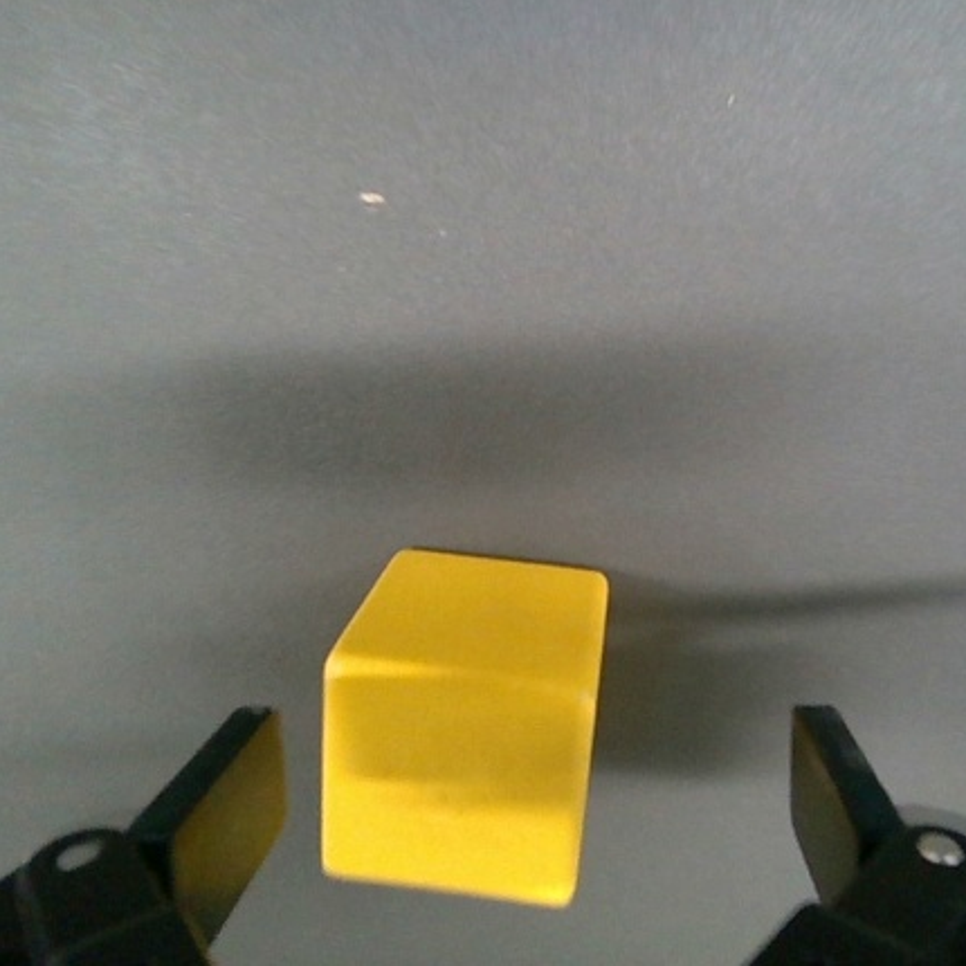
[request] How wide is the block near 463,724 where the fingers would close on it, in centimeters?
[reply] 4.7
